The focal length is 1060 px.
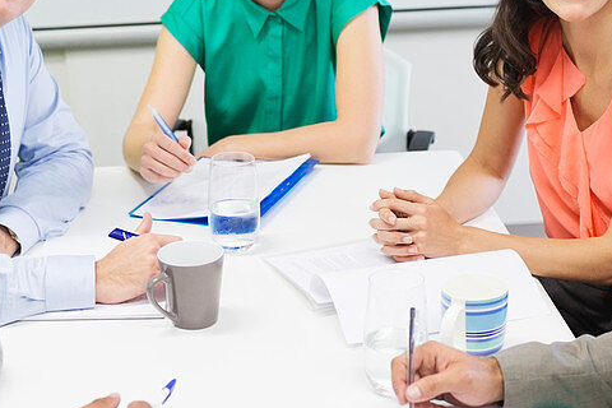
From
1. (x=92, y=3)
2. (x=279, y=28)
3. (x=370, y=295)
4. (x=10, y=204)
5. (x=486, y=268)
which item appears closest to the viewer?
(x=370, y=295)

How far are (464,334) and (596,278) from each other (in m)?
0.56

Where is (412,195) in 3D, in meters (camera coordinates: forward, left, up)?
(1.84, -0.19, 0.01)

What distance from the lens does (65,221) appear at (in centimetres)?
210

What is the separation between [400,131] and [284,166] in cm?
66

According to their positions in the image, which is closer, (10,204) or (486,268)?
(486,268)

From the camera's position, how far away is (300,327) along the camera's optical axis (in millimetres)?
1577

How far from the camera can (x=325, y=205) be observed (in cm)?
215

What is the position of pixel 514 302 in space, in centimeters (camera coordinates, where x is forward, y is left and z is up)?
(162, -32, -15)

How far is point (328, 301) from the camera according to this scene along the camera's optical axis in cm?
163

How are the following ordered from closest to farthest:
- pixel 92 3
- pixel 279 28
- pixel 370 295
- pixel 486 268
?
pixel 370 295 < pixel 486 268 < pixel 279 28 < pixel 92 3

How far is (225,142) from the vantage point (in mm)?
2449

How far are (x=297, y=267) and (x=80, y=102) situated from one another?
2.21 meters

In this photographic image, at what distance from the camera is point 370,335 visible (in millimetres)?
1435

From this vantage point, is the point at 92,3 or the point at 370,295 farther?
the point at 92,3

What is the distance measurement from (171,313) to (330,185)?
2.61 ft

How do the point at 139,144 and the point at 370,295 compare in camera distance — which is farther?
the point at 139,144

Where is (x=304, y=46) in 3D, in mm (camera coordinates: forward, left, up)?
(2729, 5, 407)

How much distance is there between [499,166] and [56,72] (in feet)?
6.74

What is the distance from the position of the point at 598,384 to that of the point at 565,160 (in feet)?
2.77

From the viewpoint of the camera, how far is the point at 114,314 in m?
1.65

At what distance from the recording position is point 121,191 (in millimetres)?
2336

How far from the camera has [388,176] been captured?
2.36 m
